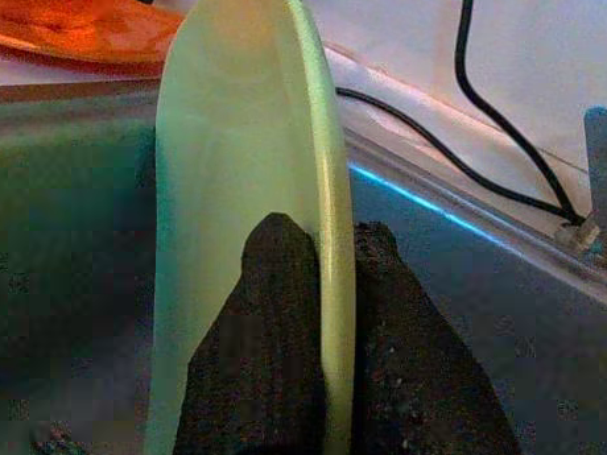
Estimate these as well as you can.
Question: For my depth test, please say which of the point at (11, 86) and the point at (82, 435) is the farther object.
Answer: The point at (82, 435) is the farther one.

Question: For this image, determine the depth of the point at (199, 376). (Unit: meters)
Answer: Roughly 0.064m from the viewpoint.

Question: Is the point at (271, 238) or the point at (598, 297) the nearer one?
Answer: Looks like the point at (271, 238).

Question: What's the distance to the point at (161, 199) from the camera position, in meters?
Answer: Maybe 0.237m.

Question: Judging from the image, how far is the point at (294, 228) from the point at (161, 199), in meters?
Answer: Roughly 0.165m in a straight line.

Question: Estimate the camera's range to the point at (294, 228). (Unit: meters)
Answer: Depth: 0.085m.

